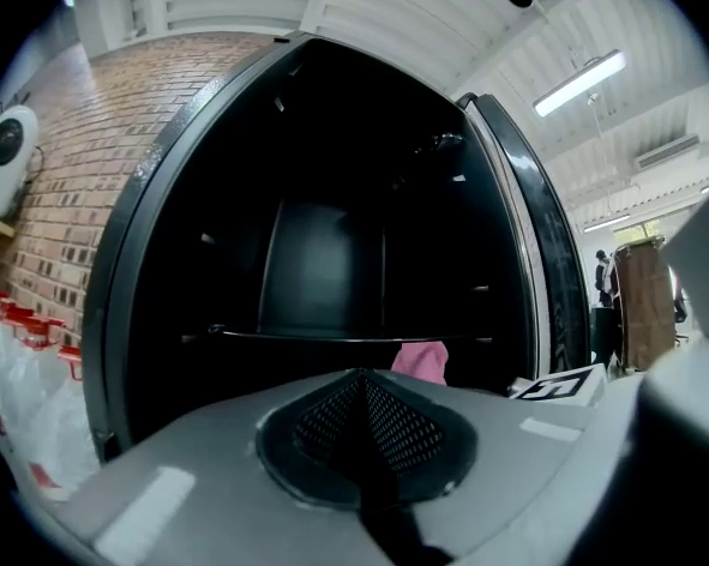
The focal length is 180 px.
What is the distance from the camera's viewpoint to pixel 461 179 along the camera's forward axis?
0.263 meters

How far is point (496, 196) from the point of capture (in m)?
0.207

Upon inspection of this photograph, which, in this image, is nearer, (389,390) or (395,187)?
(389,390)

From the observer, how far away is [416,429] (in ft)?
0.202

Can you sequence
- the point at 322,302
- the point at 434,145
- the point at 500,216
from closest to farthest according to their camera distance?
the point at 500,216, the point at 434,145, the point at 322,302

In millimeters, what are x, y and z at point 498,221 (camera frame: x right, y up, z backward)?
(201, 87, -204)

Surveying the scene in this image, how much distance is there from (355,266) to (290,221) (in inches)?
7.41

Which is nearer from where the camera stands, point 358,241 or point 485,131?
point 485,131

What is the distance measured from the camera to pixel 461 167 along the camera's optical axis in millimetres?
262

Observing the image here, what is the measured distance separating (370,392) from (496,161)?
35.6cm

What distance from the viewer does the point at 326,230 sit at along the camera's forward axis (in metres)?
0.432

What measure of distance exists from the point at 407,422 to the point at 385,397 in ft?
0.060

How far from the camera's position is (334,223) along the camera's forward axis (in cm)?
44.2

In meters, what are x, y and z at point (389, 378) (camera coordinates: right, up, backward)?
(0.019, -0.052, -0.091)

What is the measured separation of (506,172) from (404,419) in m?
0.332

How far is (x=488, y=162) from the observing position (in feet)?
0.701

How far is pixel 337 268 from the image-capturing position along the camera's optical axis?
1.394ft

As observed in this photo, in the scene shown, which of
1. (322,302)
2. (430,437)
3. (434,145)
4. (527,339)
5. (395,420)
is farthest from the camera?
(322,302)

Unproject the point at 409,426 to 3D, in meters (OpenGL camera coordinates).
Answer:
(0.024, -0.064, -0.066)

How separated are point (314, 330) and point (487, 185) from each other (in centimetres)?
41.8

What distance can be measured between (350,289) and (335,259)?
0.264 feet

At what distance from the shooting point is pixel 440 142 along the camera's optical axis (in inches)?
10.39
